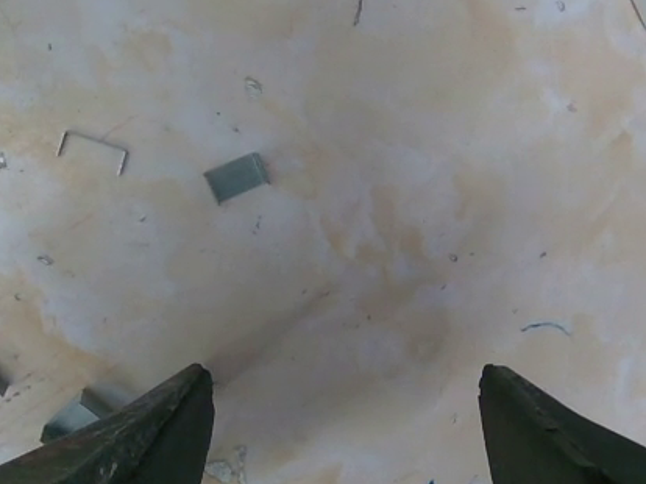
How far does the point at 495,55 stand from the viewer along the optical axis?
0.157 metres

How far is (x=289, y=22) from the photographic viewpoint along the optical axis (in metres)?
0.142

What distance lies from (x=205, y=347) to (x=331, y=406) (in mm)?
38

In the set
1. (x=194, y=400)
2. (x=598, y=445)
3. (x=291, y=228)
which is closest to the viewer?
(x=598, y=445)

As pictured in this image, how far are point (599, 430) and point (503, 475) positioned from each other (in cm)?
3.2

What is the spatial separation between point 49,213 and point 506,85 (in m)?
0.114

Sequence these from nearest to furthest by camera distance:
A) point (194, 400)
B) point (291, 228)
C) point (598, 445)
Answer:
point (598, 445) → point (194, 400) → point (291, 228)

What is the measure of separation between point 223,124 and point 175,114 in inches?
0.42

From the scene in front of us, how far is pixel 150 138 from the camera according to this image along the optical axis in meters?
0.139

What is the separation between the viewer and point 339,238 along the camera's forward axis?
0.155 meters

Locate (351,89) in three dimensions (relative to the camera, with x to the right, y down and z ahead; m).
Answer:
(0.007, -0.036, 0.149)

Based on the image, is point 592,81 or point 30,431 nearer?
point 30,431

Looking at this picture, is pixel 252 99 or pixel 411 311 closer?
pixel 252 99

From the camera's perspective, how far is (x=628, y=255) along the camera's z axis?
0.181m

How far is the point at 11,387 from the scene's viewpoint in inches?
5.50

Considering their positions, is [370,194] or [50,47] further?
[370,194]

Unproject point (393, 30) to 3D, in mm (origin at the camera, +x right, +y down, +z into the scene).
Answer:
(17, -50, 149)

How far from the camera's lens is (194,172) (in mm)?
142

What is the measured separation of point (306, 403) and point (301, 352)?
15mm

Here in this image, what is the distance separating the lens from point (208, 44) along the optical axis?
139 millimetres

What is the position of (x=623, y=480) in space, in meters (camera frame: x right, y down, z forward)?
(0.039, 0.030, 0.074)

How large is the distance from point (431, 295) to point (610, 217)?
61 millimetres

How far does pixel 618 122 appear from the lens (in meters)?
0.171
